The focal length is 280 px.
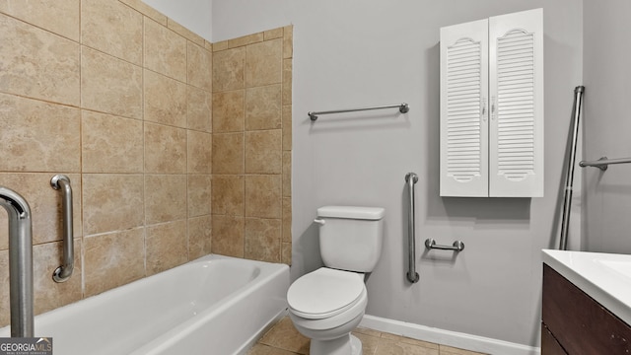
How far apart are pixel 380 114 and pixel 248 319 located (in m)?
1.46

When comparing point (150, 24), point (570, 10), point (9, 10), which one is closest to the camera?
point (9, 10)

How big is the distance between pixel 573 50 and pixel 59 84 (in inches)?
100

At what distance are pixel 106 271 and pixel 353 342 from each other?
1416mm

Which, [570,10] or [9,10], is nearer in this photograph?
[9,10]

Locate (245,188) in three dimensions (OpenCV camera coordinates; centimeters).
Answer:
(-54, 9, 214)

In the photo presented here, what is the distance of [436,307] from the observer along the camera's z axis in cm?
169

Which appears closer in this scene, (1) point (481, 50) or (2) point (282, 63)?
(1) point (481, 50)

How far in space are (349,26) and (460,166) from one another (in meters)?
1.14

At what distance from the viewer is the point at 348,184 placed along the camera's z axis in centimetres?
187

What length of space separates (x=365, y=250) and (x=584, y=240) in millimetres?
1094

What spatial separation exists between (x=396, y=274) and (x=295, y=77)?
1.50m

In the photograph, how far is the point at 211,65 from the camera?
2256mm

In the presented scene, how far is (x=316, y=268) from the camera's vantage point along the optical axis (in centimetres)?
196

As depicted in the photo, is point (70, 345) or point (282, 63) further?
point (282, 63)

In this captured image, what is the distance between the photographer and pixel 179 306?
180 centimetres

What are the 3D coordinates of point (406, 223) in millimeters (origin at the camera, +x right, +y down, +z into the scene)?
(563, 283, 1736)

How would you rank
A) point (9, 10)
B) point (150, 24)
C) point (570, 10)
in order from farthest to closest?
point (150, 24)
point (570, 10)
point (9, 10)

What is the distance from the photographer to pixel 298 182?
6.57 ft

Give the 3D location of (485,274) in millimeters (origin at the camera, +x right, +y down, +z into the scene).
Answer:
(964, 551, 1594)

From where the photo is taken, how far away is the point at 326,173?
193 centimetres

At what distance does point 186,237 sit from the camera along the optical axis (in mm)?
2043

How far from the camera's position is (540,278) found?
1508 mm
